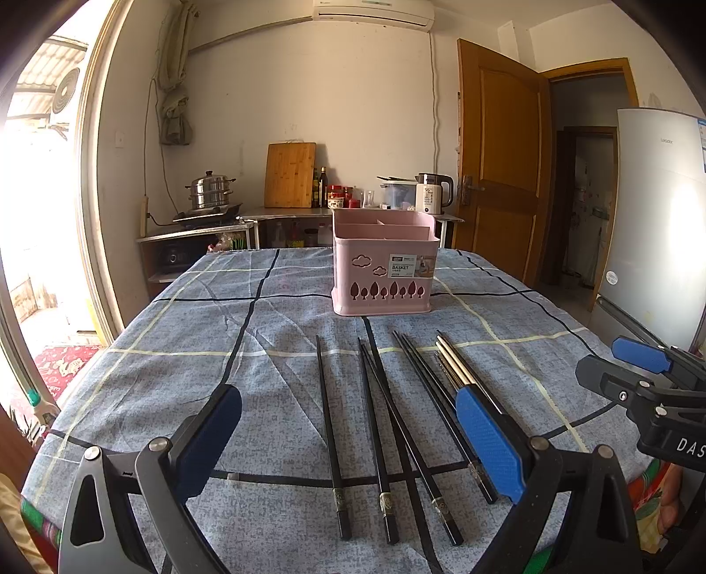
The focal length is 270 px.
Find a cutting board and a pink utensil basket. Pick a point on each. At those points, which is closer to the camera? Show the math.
Cutting board: pixel (290, 162), depth ~ 150.3 cm
Pink utensil basket: pixel (386, 252), depth ~ 35.2 cm
Compare the depths: 35.2 < 150.3
Answer: pink utensil basket
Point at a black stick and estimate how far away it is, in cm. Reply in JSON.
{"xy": [344, 525], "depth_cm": 13.0}
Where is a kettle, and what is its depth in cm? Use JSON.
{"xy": [430, 190], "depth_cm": 128.3}
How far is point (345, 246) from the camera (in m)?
0.34
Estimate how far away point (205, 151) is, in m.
1.41
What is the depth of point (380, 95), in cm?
138.4
